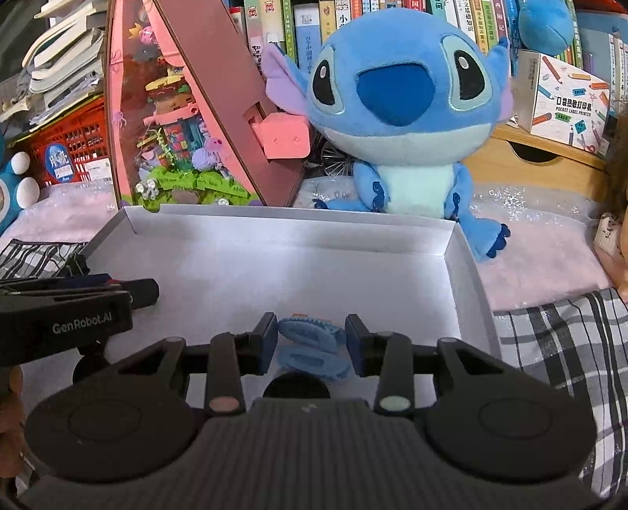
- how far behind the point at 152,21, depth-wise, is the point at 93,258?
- From the viewpoint, the point at 93,258 is farther than the point at 152,21 by approximately 69 mm.
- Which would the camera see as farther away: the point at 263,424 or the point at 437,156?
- Comparing how far the point at 263,424 and the point at 437,156 are from the camera, the farther is the point at 437,156.
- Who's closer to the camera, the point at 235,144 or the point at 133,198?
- The nearer to the camera, of the point at 235,144 and the point at 133,198, is the point at 235,144.
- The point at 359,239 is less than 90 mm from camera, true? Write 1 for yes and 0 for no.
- 0
